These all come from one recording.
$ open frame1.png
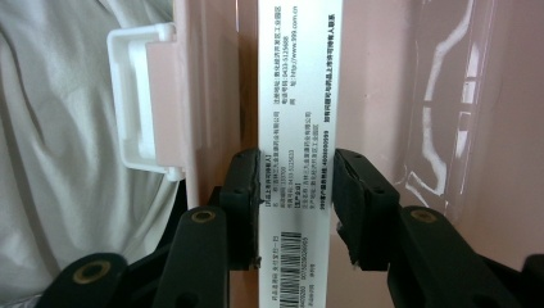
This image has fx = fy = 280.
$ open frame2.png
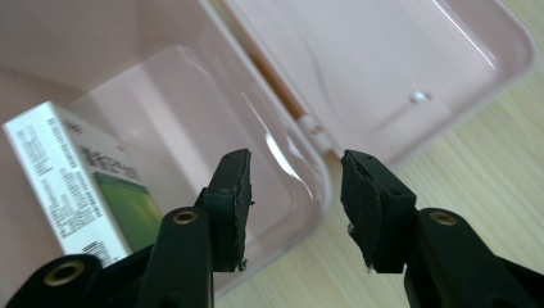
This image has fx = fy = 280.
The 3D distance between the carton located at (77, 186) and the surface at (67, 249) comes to 3.4 cm.
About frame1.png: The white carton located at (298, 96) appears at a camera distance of 8.2 cm.
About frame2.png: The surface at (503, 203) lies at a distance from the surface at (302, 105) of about 23.6 cm.
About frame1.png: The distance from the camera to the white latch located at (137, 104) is 9.5 cm.
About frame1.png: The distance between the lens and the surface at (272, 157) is 8.7 cm.
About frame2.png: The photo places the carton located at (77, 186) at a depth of 15.9 cm.
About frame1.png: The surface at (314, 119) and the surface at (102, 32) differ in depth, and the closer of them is the surface at (314, 119).
